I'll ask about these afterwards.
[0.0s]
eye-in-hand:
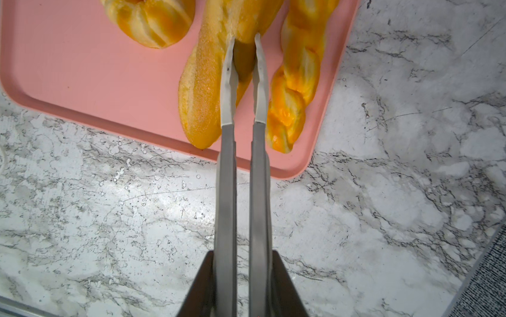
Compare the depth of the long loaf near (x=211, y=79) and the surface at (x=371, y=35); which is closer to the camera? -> the long loaf near (x=211, y=79)
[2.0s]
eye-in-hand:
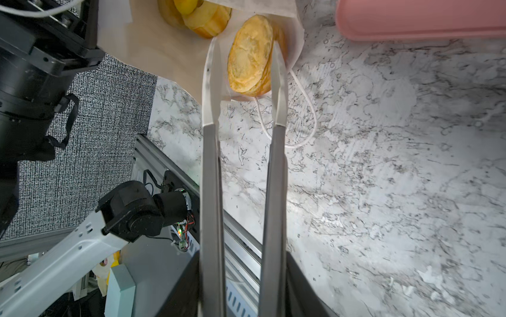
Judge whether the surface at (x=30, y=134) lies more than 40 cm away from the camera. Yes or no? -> no
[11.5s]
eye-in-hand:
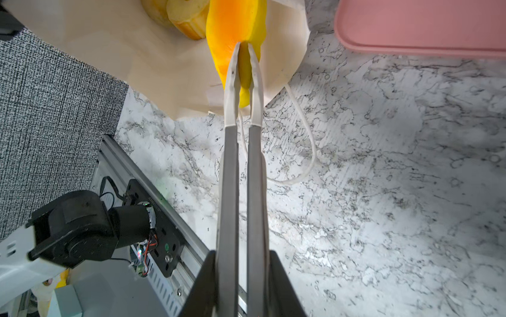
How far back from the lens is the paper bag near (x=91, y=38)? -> ~16.2 cm
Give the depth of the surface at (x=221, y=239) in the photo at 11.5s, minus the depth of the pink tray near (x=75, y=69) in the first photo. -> -14.2 cm
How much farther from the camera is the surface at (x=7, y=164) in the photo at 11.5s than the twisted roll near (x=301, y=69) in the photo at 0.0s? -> 21.1 cm
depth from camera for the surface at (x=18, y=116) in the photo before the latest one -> ~17.2 cm
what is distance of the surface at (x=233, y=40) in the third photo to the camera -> ~15.7 cm
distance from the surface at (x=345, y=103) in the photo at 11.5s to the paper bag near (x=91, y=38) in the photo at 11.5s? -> ~24.2 cm
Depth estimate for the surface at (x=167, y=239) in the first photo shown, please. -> ~27.9 cm
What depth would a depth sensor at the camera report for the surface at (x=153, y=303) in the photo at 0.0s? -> ~30.0 cm
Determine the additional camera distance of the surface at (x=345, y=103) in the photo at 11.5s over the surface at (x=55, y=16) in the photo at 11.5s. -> ~6.8 cm
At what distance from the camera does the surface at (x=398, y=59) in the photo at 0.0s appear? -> ~23.8 cm
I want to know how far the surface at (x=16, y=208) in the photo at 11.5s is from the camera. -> ~45.8 cm
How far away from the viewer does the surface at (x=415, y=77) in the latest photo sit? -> ~17.7 cm
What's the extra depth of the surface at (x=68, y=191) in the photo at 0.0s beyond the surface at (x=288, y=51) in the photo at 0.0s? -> ~5.4 cm
